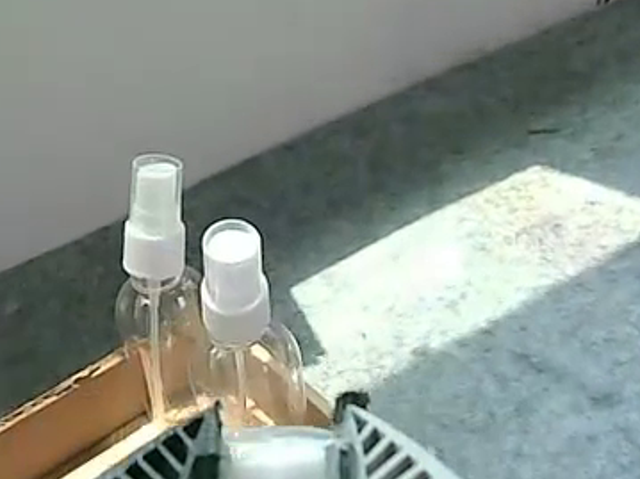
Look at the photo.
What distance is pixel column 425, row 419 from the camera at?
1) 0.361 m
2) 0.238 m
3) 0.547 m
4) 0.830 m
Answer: 1)
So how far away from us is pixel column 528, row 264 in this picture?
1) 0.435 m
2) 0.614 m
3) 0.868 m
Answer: 1)
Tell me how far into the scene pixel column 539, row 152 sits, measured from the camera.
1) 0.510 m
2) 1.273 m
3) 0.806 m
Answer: 1)
